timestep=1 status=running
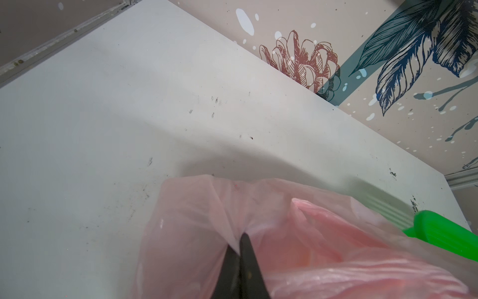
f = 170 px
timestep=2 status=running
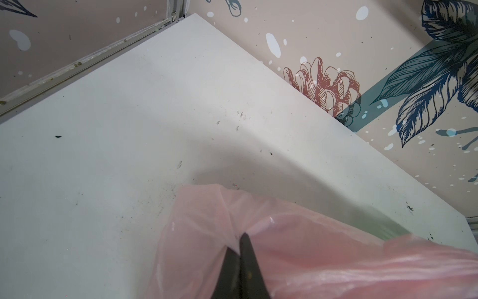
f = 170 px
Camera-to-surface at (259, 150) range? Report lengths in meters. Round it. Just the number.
0.33

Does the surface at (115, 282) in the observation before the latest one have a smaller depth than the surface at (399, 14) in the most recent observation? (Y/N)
Y

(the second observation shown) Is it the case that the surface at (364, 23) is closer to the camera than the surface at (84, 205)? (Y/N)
N

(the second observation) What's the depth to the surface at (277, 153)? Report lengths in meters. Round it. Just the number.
0.35

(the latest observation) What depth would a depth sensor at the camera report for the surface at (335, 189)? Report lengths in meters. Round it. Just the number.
0.38

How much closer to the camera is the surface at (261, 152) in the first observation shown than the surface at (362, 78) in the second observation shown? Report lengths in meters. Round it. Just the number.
0.13

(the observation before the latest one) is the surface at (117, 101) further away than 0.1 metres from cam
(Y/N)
Y

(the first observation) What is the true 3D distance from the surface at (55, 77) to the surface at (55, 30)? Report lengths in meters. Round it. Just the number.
0.15

